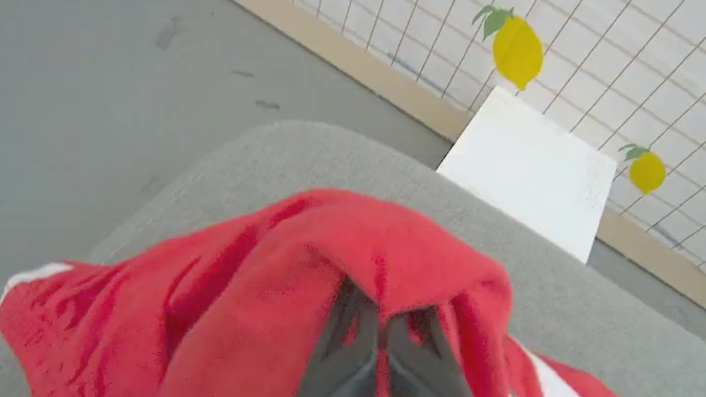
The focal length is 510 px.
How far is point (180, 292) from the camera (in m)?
0.19
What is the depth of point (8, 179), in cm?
62.5
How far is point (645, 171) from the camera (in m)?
0.73
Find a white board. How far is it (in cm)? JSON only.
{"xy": [532, 170], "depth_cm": 68.9}
